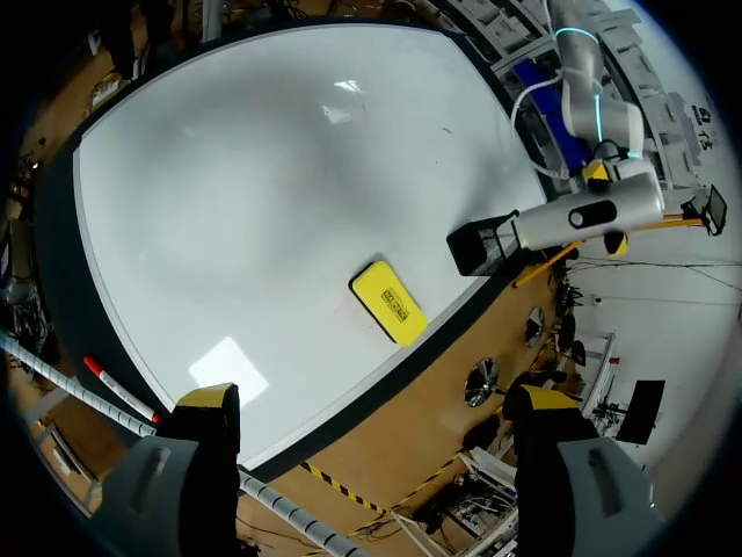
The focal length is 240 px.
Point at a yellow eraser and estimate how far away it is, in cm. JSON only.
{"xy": [377, 287], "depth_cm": 28.5}
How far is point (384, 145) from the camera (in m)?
0.313
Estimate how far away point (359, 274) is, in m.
0.303
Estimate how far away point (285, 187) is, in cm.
25.9
